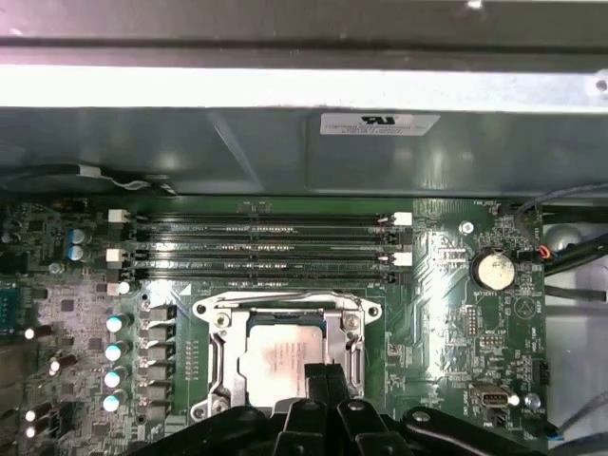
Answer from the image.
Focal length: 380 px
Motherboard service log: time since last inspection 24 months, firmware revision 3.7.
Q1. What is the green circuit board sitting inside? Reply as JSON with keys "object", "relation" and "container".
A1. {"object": "green circuit board", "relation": "in", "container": "metal chassis"}

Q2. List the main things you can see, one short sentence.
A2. A green motherboard with a CPU in its socket, memory slots, a coin battery, some cables, a metal chassis and a black gripper at the bottom edge.

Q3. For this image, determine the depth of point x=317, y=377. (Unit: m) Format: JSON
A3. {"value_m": 0.143}

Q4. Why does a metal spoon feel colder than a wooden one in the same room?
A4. Metal conducts heat away from your hand faster than wood does, so it feels colder at the same temperature.

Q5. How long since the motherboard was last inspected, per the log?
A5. 24 months

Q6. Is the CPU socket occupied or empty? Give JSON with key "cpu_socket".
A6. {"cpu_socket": "occupied"}

